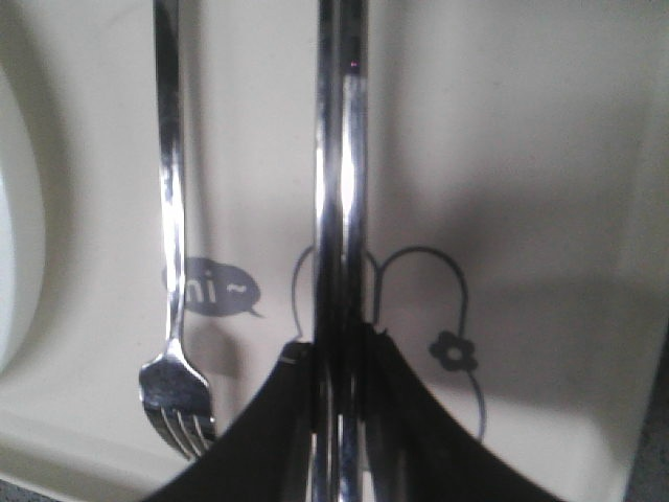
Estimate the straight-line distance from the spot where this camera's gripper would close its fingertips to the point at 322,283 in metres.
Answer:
0.02

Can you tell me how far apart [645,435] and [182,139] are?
14.2 cm

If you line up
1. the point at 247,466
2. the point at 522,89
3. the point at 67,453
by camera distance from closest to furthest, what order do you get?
the point at 247,466
the point at 522,89
the point at 67,453

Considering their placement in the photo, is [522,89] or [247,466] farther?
[522,89]

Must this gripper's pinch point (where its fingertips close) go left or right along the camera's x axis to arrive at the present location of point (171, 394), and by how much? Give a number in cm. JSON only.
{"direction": "left", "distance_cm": 4.9}

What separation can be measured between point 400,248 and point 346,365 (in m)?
0.03

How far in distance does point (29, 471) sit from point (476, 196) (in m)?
0.20

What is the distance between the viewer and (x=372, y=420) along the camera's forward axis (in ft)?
0.33

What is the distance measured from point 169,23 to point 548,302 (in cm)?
11.9

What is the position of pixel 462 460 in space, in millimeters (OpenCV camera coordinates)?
(17, 29, 69)

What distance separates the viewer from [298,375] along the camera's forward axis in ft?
0.31

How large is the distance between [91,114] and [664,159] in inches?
5.82

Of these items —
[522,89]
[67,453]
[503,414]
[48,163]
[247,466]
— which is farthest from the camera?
[67,453]

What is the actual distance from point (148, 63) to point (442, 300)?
0.10 metres

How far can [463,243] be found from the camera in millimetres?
128

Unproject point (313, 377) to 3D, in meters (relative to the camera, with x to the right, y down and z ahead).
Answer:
(-0.004, 0.029, 0.109)

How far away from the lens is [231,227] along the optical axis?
0.484ft

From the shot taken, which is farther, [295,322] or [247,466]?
[295,322]

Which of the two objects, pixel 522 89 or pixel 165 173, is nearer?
pixel 522 89

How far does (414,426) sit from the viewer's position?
3.08 inches

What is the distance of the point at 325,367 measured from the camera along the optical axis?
118mm

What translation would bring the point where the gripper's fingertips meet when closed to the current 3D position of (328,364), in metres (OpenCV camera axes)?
(-0.004, -0.003, 0.001)

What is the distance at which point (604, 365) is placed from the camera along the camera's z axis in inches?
4.94

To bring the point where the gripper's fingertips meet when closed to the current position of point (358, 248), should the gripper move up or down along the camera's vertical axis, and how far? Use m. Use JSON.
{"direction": "up", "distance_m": 0.030}

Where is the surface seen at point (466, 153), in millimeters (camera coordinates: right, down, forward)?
(32, -20, 122)

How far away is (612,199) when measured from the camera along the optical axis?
4.53 inches

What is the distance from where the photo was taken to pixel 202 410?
0.15 metres
